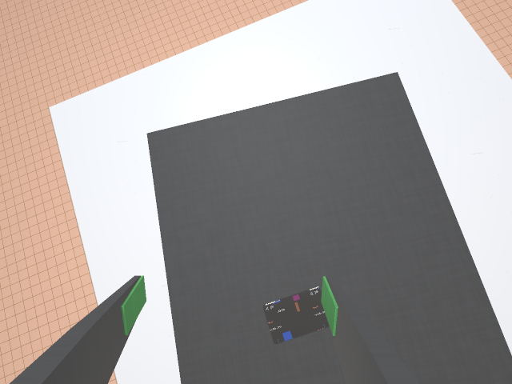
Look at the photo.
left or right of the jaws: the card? Pretty sure it's right.
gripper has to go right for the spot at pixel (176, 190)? no
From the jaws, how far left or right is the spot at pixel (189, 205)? It comes to 9.3 cm left.
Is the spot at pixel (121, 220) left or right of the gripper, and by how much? Estimate: 20.2 cm left.
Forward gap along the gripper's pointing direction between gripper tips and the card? 21.7 cm.
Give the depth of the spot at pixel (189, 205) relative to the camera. About 47.1 cm.
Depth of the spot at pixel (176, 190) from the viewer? The spot at pixel (176, 190) sits about 47.9 cm away.
